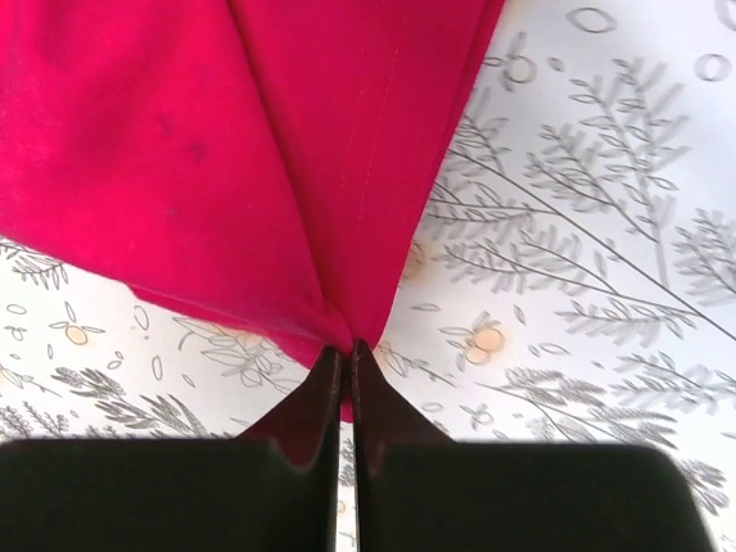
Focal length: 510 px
Question: Tell me if the red cloth at (225, 152) is farther away than the spot at pixel (19, 543). (Y/N)
Answer: Y

Question: Measure the spot at pixel (506, 135) to the red cloth at (225, 152), straight line.
Answer: around 78mm

Question: Let me know the depth of the spot at pixel (506, 135).
Answer: around 139mm

Question: Identify whichever of the spot at pixel (343, 535) and the spot at pixel (67, 44) lies farther from the camera.
Answer: the spot at pixel (67, 44)

